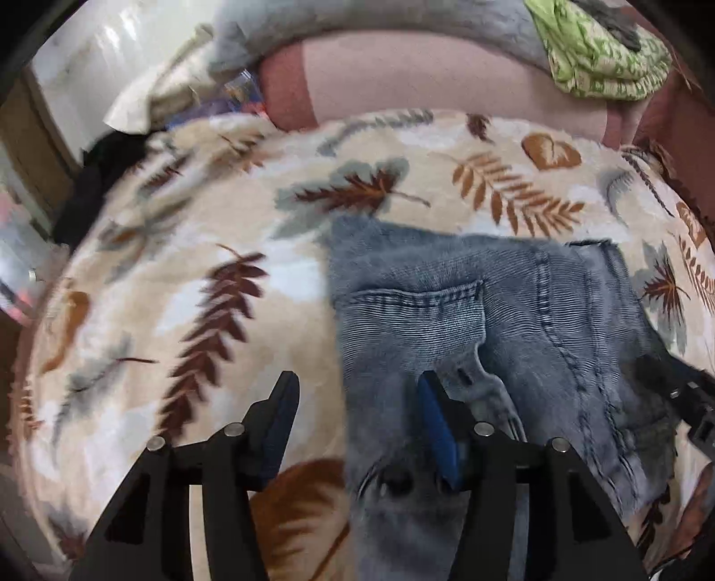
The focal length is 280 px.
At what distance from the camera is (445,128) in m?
0.33

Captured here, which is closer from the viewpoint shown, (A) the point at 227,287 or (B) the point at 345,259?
(B) the point at 345,259

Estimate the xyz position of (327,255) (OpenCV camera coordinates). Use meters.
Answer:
(-0.023, -0.042, 0.217)

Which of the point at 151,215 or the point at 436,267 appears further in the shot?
the point at 151,215

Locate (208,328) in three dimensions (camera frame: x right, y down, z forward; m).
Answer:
(-0.116, 0.016, 0.193)

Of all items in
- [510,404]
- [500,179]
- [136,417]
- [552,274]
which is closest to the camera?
[510,404]

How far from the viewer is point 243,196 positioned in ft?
0.93

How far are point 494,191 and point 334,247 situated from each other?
19.2 centimetres

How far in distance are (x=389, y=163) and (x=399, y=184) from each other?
48 mm

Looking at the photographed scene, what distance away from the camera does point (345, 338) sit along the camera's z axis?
5.49 inches

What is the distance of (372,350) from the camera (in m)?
0.13

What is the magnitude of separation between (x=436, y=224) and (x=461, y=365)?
0.14 meters

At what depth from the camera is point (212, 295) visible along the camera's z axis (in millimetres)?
209

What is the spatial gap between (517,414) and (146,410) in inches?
9.61

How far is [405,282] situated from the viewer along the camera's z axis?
142 millimetres

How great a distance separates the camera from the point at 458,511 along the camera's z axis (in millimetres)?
81

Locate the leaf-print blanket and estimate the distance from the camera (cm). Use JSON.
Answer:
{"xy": [187, 286], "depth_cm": 21.6}

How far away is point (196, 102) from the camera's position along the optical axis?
0.35m
